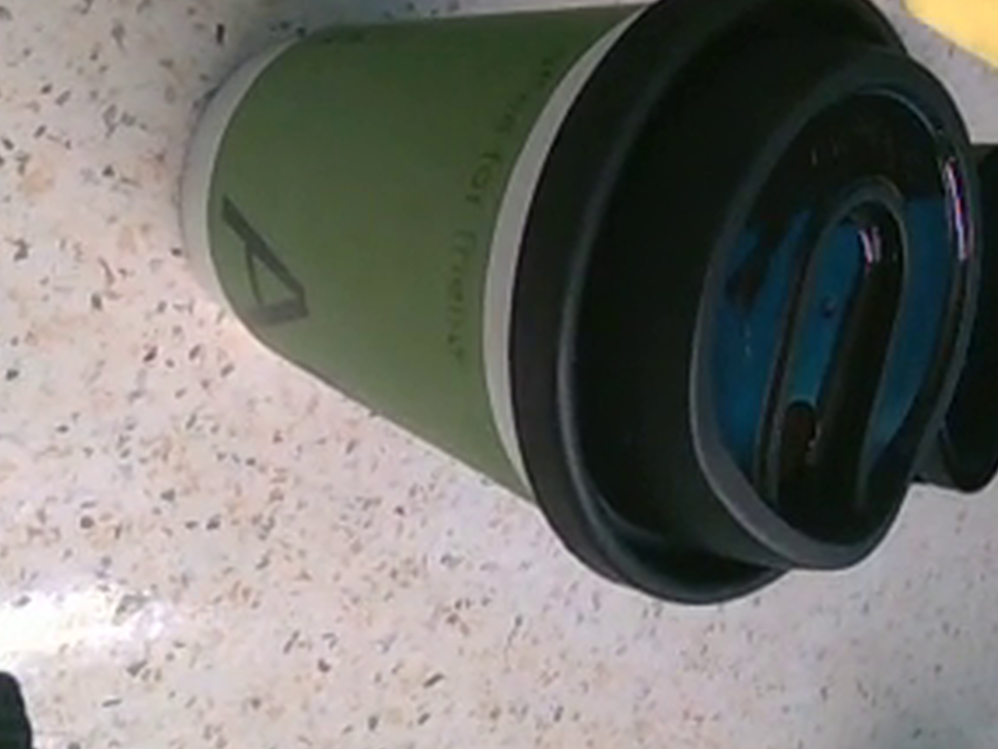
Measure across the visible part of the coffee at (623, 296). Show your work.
Real size ≈ 8.1 cm
Opposite edges: (578, 7), (670, 599)
Size in pixels = √((670 - 578)² + (599 - 7)²) = 599 px
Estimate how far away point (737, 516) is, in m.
0.163
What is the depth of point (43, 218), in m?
0.231
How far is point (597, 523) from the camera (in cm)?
16.9
